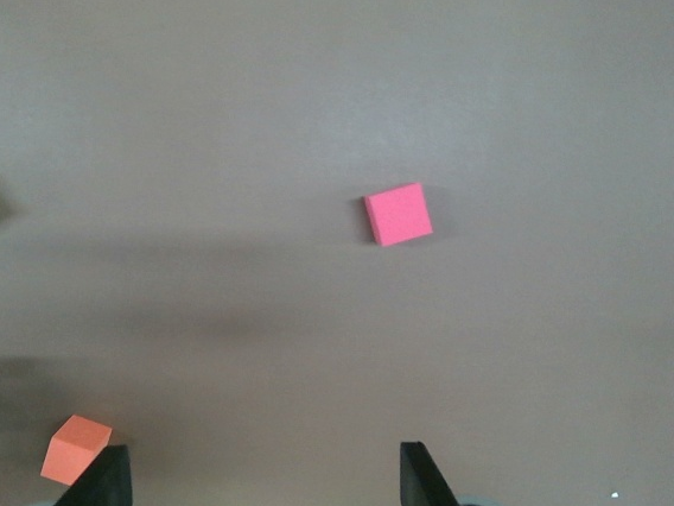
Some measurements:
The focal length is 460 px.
(1) Sideways and up-down adjustment to point the claw at the red block? Use centimetres.
Solution: right by 13.2 cm / up by 9.6 cm
